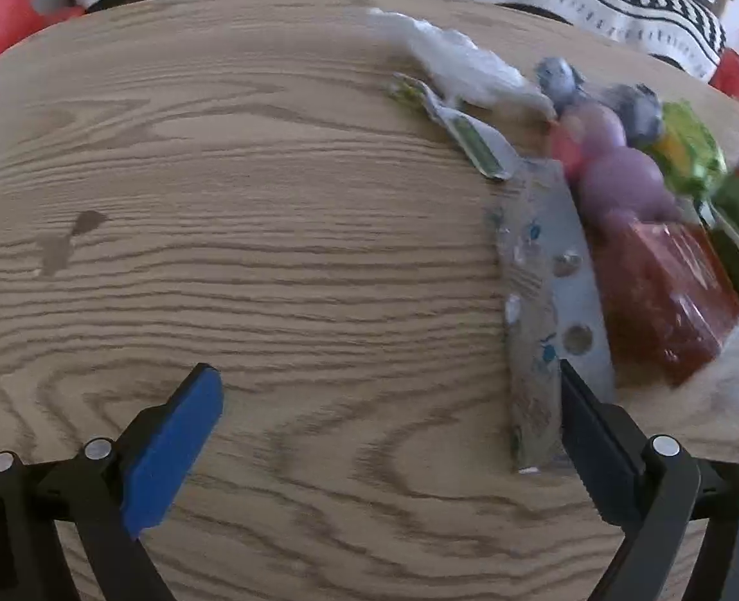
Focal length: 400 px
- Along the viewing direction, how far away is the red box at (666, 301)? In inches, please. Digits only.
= 4.1
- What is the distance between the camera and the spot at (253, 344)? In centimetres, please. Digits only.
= 12.8
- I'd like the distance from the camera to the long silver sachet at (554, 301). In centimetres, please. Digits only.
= 11.5
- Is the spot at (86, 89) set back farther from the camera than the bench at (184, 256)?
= yes
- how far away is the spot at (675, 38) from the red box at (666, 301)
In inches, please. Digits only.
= 40.8
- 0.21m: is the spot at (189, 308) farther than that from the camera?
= no
